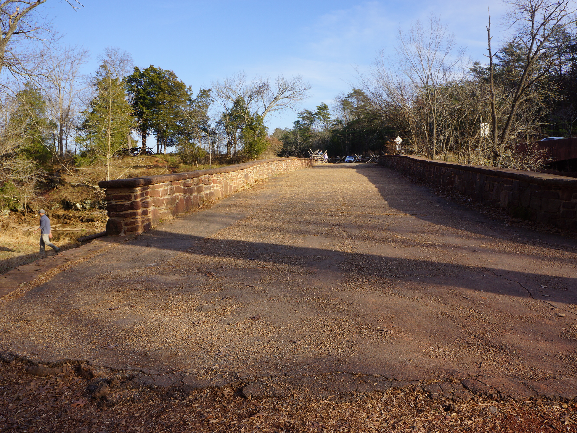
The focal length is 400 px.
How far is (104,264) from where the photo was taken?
496 centimetres

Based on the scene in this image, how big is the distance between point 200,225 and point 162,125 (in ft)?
133

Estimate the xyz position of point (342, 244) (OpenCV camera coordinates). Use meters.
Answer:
(0.78, 0.40, 5.72)

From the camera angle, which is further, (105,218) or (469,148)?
(105,218)

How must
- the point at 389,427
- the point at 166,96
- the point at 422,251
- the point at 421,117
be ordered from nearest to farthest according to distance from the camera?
the point at 389,427, the point at 422,251, the point at 421,117, the point at 166,96

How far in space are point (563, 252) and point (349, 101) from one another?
68060 mm

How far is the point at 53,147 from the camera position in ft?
101

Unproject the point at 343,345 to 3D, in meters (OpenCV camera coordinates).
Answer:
(0.37, 0.88, 2.71)

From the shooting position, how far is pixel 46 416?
2104 millimetres

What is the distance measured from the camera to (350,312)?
330cm

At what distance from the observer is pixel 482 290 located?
12.4ft

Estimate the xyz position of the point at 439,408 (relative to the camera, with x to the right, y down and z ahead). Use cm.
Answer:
(78, 100, 206)

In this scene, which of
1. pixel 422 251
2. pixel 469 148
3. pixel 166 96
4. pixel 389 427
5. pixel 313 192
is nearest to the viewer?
pixel 389 427

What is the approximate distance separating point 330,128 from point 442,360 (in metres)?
75.9

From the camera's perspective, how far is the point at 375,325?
3039mm

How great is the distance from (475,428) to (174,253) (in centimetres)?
435

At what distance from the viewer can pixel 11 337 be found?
2.92 meters

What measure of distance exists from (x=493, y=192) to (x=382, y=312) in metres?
6.06

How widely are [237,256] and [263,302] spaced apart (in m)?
1.71

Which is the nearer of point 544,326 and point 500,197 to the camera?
point 544,326

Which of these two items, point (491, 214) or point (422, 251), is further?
point (491, 214)

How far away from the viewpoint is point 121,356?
8.64ft

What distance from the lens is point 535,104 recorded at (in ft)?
78.2
